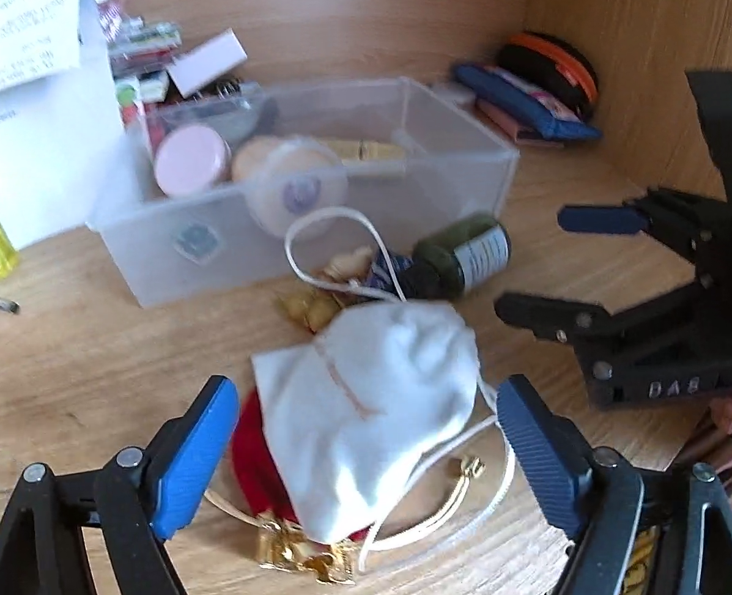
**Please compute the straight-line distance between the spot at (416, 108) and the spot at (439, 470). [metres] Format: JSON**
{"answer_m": 0.299}

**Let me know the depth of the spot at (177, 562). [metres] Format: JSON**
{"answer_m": 0.118}

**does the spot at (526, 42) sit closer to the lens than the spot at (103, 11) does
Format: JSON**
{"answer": false}

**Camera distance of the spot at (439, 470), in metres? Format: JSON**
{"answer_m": 0.159}

